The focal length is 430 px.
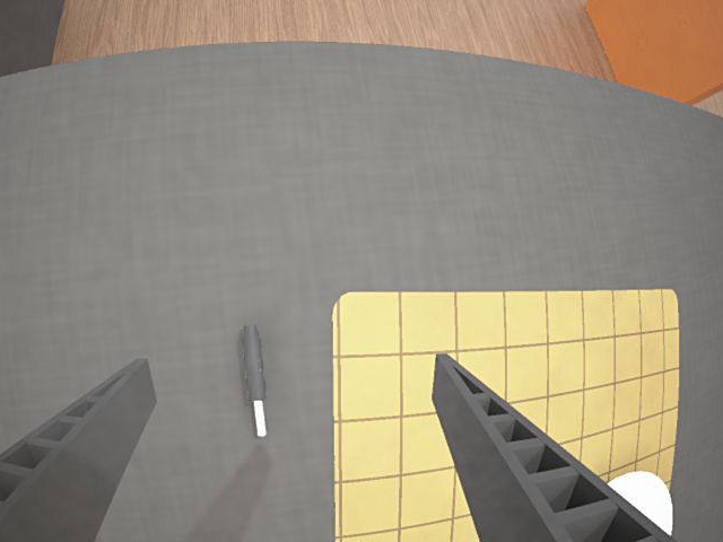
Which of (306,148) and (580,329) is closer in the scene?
(306,148)

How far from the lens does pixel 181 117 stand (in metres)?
0.204

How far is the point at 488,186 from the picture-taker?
0.822 ft

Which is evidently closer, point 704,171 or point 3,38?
point 704,171

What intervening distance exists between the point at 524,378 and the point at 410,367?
0.249 feet

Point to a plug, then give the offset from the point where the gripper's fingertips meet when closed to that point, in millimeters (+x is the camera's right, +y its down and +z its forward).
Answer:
(254,373), offset (-30, 17, 78)

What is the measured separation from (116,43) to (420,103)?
1.276 metres

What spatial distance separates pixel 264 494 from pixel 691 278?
1.234 feet

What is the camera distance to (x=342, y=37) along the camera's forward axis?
1.260 meters

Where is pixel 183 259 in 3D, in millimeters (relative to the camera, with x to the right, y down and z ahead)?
(-86, -6, 196)

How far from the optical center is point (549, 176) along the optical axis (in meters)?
0.267

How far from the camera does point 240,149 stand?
211 millimetres

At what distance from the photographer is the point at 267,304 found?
0.205 m

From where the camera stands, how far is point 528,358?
243 millimetres

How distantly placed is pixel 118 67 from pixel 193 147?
0.072m

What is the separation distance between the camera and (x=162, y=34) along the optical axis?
43.09 inches

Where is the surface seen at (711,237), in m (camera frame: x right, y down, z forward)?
(0.345, -0.032, 0.326)

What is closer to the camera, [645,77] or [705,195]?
[705,195]
